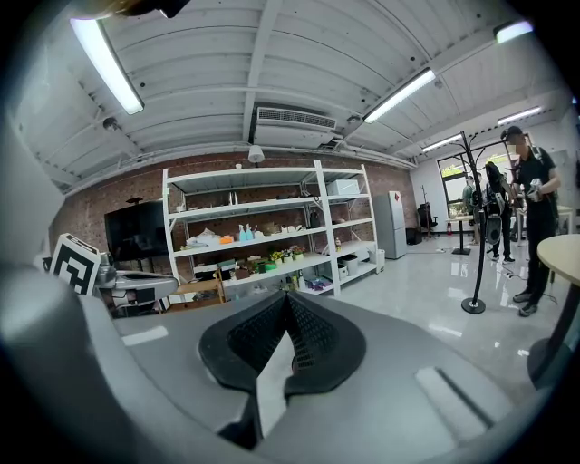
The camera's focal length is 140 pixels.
Is point <272, 259> in excess of 3 m from the lens? -> no
For this photo, is point <323, 289> or point <254, 211> closer to the camera? -> point <323, 289>
How distant is point <254, 211> from point <323, 289>? -> approximately 1.51 m
Work out how far point <223, 127> is from the camera's viewpoint. -> approximately 1.75 m
Point <357, 126> is how far from the camera? -> approximately 1.90 m
At what distance from the camera does point <392, 120> appear? -> approximately 1.84 m
